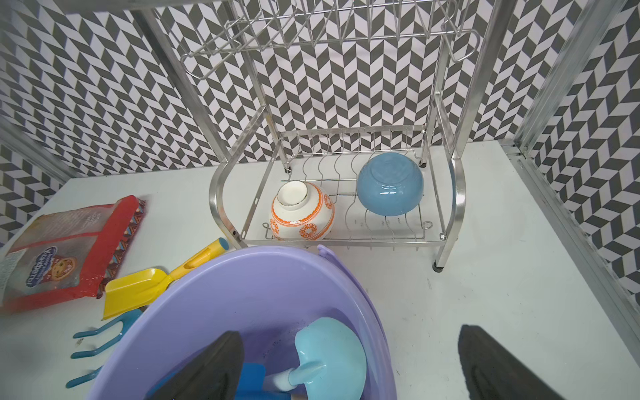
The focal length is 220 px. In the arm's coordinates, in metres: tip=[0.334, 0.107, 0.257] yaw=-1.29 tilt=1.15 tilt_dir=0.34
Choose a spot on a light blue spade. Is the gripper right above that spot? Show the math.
Light blue spade: at (332, 370)
Spot straight below the gripper: (357, 371)
Error right in the image ≈ -0.022 m
Error up in the image ≈ 0.000 m
Image right, in the arm's axes = (cos(yaw), sin(yaw)) = (cos(-1.29), sin(-1.29)) = (0.277, -0.961)
Image up, in the arm's axes = (-sin(yaw), cos(yaw)) = (0.961, 0.277)
Move = error right × image right + error up × image up = -0.022 × (0.277, -0.961) + 0.000 × (0.961, 0.277) = (-0.006, 0.021) m
Target = tip + move = (0.334, 0.107) + (-0.006, 0.021) = (0.328, 0.128) m
Distance to move = √((-0.006)² + 0.021²) = 0.022 m
Lined up (within 0.02 m)? 0.022 ≥ 0.02, so no
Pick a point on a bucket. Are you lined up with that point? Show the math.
Bucket: at (263, 290)
Spot straight below the gripper: (357, 371)
Error right in the image ≈ -0.092 m
Error up in the image ≈ 0.062 m
Image right, in the arm's axes = (cos(yaw), sin(yaw)) = (cos(-1.29), sin(-1.29)) = (0.277, -0.961)
Image up, in the arm's axes = (-sin(yaw), cos(yaw)) = (0.961, 0.277)
Move = error right × image right + error up × image up = -0.092 × (0.277, -0.961) + 0.062 × (0.961, 0.277) = (0.034, 0.106) m
Target = tip + move = (0.334, 0.107) + (0.034, 0.106) = (0.368, 0.213) m
Distance to move = √(0.034² + 0.106²) = 0.111 m
Lined up (within 0.02 m)? 0.111 ≥ 0.02, so no
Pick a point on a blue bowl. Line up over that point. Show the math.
Blue bowl: at (390, 178)
Spot straight below the gripper: (357, 371)
Error right in the image ≈ 0.060 m
Error up in the image ≈ 0.234 m
Image right, in the arm's axes = (cos(yaw), sin(yaw)) = (cos(-1.29), sin(-1.29)) = (0.277, -0.961)
Image up, in the arm's axes = (-sin(yaw), cos(yaw)) = (0.961, 0.277)
Move = error right × image right + error up × image up = 0.060 × (0.277, -0.961) + 0.234 × (0.961, 0.277) = (0.241, 0.007) m
Target = tip + move = (0.334, 0.107) + (0.241, 0.007) = (0.575, 0.114) m
Distance to move = √(0.241² + 0.007²) = 0.241 m
Already lined up (within 0.02 m)? 0.241 ≥ 0.02, so no
